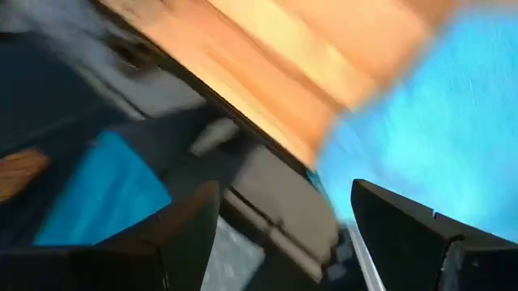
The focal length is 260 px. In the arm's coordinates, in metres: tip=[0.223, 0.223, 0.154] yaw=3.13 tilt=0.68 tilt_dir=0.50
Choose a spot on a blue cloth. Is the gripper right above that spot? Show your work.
Blue cloth: pixel (421, 121)
Going straight down, the gripper lands at: (391, 68)
Error right in the picture ≈ 0.035 m
Error up in the picture ≈ -0.035 m
Picture right, in the arm's axes = (cos(yaw), sin(yaw)) = (cos(3.13), sin(3.13)) = (-1.000, 0.012)
Picture up, in the arm's axes = (-sin(yaw), cos(yaw)) = (-0.012, -1.000)
Move = error right · picture right + error up · picture up = 0.035 · (-1.000, 0.012) + (-0.035) · (-0.012, -1.000) = (-0.035, 0.035) m
Goal = tip + move = (0.223, 0.223) + (-0.035, 0.035) = (0.188, 0.258) m
Distance to move = √((-0.035)² + 0.035²) = 0.049 m
Lined up (within 0.02 m)? 0.049 ≥ 0.02, so no
